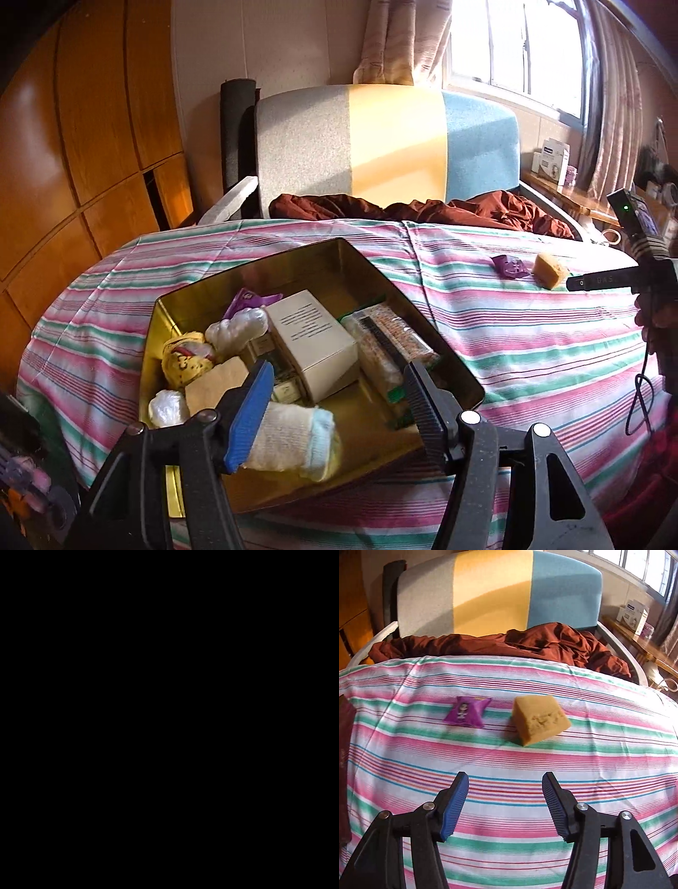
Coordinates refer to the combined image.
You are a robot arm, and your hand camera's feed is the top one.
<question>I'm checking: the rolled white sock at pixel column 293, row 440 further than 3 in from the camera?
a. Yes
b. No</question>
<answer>a</answer>
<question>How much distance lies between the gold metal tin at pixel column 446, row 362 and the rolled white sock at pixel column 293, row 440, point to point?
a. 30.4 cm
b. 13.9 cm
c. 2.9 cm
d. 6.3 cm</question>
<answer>b</answer>
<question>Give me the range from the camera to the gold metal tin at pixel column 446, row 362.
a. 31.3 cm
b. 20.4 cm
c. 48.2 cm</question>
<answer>b</answer>
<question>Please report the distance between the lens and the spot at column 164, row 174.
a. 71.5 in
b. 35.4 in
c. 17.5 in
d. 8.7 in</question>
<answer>b</answer>
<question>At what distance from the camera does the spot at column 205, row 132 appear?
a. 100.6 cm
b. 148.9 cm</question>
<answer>a</answer>
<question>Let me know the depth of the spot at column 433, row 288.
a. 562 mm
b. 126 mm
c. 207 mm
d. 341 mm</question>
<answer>d</answer>
